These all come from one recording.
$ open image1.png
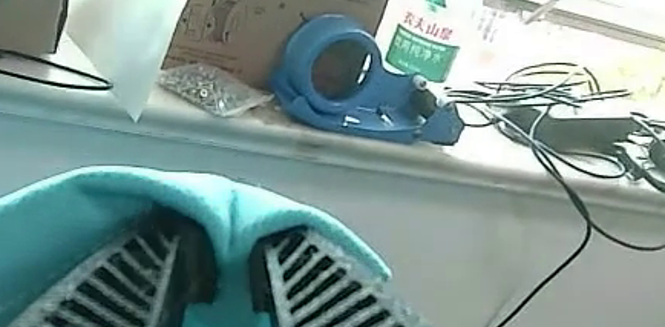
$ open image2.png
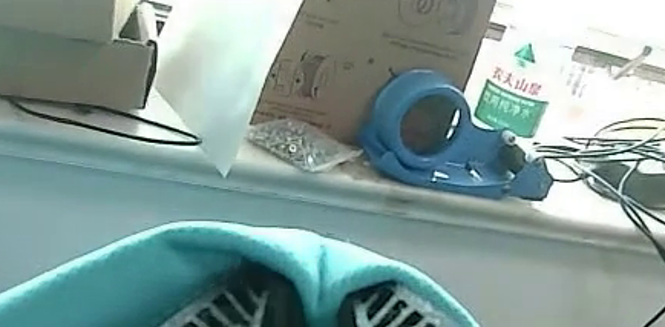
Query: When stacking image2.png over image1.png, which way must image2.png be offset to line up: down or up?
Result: Up.
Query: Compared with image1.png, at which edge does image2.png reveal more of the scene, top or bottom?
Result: Top.
